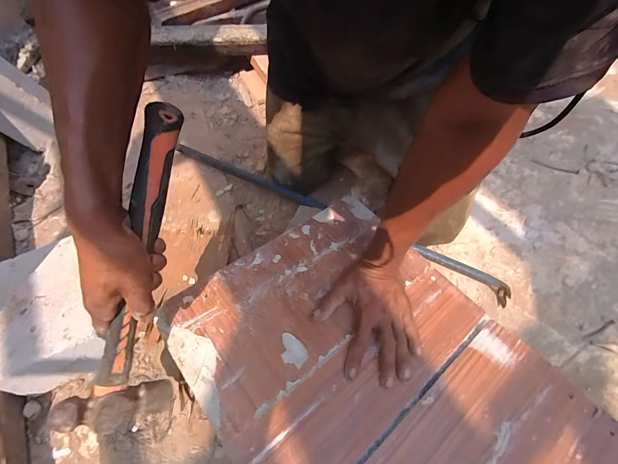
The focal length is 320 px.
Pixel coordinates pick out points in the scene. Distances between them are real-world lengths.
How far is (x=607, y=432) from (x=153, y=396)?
0.56 meters

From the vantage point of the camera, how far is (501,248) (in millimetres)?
607

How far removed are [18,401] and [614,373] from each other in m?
0.86

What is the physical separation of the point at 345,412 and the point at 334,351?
0.243 feet

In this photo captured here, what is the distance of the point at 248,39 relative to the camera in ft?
2.87

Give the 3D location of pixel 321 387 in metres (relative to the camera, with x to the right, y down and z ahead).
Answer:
(0.016, 0.201, 0.413)

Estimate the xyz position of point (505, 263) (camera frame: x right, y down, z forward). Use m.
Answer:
(0.361, 0.059, 0.589)

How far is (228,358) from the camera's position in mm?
421

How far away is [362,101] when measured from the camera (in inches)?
19.76

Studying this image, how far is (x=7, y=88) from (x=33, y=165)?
195mm

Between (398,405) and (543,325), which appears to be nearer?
(398,405)

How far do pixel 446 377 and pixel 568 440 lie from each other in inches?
5.97

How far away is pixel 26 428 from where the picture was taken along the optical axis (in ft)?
1.46

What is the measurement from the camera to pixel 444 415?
1.305 feet

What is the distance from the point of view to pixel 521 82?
0.725 ft

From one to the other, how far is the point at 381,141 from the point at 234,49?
2.027 feet

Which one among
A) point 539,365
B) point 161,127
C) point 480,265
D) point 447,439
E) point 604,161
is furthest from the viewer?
point 604,161

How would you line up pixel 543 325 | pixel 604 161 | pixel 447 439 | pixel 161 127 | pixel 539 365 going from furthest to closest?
pixel 604 161
pixel 543 325
pixel 539 365
pixel 447 439
pixel 161 127

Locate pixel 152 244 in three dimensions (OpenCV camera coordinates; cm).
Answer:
(-17.5, 1.4, 35.6)

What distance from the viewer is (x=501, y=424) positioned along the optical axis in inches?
15.63

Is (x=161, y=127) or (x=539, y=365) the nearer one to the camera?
(x=161, y=127)

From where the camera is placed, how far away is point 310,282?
0.50 m
